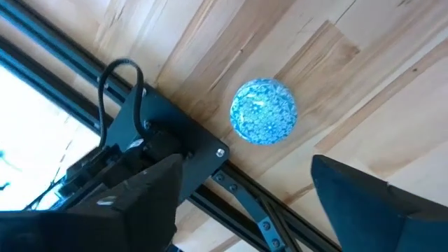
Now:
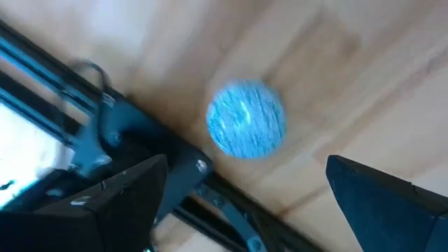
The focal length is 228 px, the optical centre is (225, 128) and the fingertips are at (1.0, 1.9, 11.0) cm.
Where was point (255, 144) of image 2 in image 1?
[271, 133]
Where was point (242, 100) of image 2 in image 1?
[261, 94]
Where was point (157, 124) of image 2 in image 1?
[182, 115]
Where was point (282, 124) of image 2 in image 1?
[294, 116]
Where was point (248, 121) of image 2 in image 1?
[265, 113]
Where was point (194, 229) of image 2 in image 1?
[207, 215]
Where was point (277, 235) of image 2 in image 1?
[283, 219]
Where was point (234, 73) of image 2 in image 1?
[253, 71]
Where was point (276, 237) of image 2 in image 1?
[282, 220]
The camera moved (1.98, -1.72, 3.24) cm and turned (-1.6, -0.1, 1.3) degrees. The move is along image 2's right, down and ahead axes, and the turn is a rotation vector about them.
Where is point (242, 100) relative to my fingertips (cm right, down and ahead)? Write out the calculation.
Match in image 1: (261, 94)
Lens distortion: small
Without the rotation = (261, 94) rotated by (1.6, 0.1, -1.3) degrees = (261, 87)
Parallax in x = 261 - 242 = 19 px
Pixels from centre = 261 - 225 = 36 px
Depth = (focal length * move right - pixels from centre * move ahead) / parallax = (228 * 1.98 - 36 * 3.24) / 19 = (451.44 - 116.64) / 19 = 334.8 / 19 = 17.6 cm
Right of the camera = (x - centre x) * depth / focal length = (242 - 225) * 17.6 / 228 = 1.3 cm
Down from the camera = (y - centre y) * depth / focal length = (100 - 128) * 17.6 / 228 = -2.2 cm
From the fingertips = (right, down, depth) - fingertips = (1.3, -2.2, 17.6) - (1.0, 1.9, 11.0) = (0.3, -4.1, 6.6) cm
Would the fingertips close on that exact spot? no
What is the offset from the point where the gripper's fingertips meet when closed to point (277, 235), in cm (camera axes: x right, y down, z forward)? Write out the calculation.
Match in image 1: (283, 219)
Lens distortion: small
Without the rotation = (283, 219) rotated by (1.6, 0.1, -1.3) degrees = (285, 210)
Parallax in y = 210 - 235 = -25 px
Pixels from centre = 210 - 128 = 82 px
Depth = (focal length * move down - pixels from centre * move ahead) / parallax = (228 * (-1.72) - 82 * 3.24) / (-25) = (-392.16 - 265.68) / (-25) = -657.84 / (-25) = 26.3 cm
Right of the camera ~ 6.1 cm
Down from the camera ~ 12.5 cm
From the fingertips = (right, down, depth) - fingertips = (6.1, 12.5, 26.3) - (1.0, 1.9, 11.0) = (5.1, 10.6, 15.3) cm
Would the fingertips close on that exact spot? no
